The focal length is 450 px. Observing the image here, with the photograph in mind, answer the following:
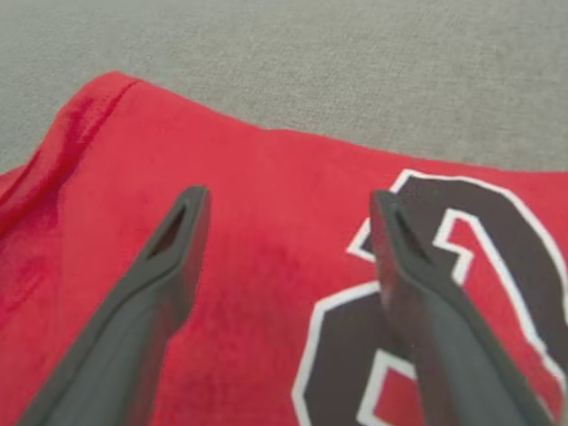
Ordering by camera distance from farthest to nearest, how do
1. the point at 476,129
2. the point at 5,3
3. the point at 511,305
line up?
the point at 5,3
the point at 476,129
the point at 511,305

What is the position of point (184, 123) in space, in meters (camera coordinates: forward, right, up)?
(0.175, -0.040, 0.036)

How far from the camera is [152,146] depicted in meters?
0.170

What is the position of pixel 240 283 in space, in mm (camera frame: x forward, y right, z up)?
(125, -12, -19)

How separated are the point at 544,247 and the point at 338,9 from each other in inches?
8.51

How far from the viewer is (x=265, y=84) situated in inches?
9.02

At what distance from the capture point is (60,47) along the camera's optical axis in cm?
32.1

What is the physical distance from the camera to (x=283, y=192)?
14.2 centimetres

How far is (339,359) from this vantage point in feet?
0.347

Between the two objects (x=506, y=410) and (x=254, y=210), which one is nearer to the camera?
(x=506, y=410)

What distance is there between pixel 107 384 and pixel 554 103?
0.629ft

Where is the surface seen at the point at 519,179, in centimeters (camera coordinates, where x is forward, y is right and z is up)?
(12.7, 6.9, 1.0)

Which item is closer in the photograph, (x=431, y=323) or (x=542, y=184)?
(x=431, y=323)

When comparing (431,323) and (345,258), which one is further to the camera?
(345,258)

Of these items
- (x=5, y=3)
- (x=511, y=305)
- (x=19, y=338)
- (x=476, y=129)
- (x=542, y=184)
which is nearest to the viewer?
(x=511, y=305)

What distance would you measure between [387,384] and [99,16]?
0.364 metres

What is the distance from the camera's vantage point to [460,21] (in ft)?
0.767

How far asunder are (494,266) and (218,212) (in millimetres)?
82

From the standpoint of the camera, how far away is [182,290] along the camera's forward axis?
0.086 metres

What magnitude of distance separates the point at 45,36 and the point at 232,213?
30.3cm

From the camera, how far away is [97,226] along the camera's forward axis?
154 millimetres

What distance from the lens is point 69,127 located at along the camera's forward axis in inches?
7.15

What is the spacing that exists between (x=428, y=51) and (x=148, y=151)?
148mm
